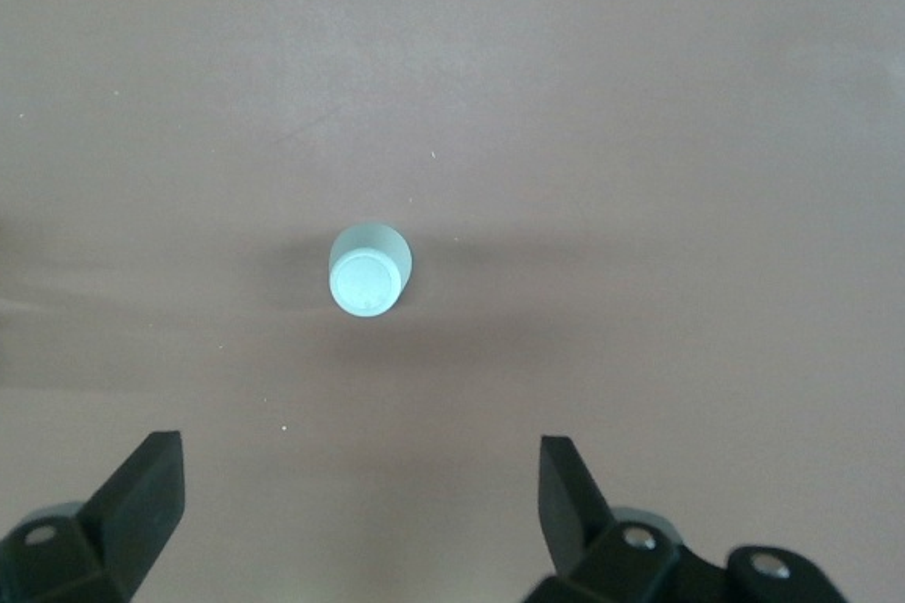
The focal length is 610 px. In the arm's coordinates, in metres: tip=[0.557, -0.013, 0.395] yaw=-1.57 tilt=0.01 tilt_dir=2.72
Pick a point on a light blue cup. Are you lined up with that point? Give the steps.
Light blue cup: at (370, 254)
Going straight down, the gripper lands at: (391, 254)
Gap right in the image ~ -0.016 m
Gap up in the image ~ 0.003 m
Image right, in the arm's axes = (cos(yaw), sin(yaw)) = (cos(-1.57), sin(-1.57)) = (0.001, -1.000)
Image up, in the arm's axes = (-sin(yaw), cos(yaw)) = (1.000, 0.001)
Move = gap right * image right + gap up * image up = -0.016 * (0.001, -1.000) + 0.003 * (1.000, 0.001) = (0.003, 0.016) m
Goal = tip + move = (0.557, -0.013) + (0.003, 0.016) = (0.560, 0.003) m
Length of the move = sqrt(0.003**2 + 0.016**2) = 0.016 m
Lined up (within 0.02 m)? 0.016 < 0.02, so yes
